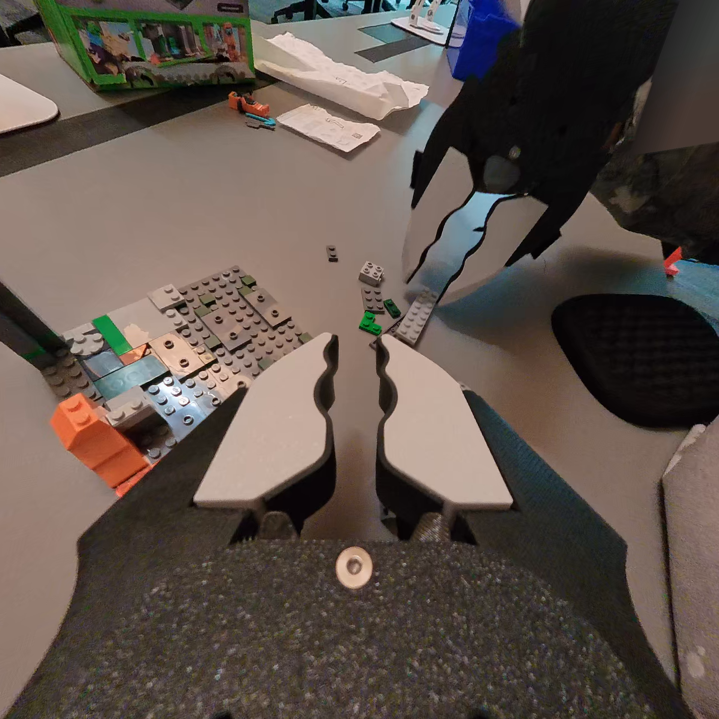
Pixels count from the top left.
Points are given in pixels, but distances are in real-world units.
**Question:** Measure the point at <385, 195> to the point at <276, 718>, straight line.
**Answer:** Around 37.1 cm

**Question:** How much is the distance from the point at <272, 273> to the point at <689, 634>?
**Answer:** Around 33.4 cm

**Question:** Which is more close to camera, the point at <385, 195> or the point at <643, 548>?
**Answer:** The point at <643, 548>

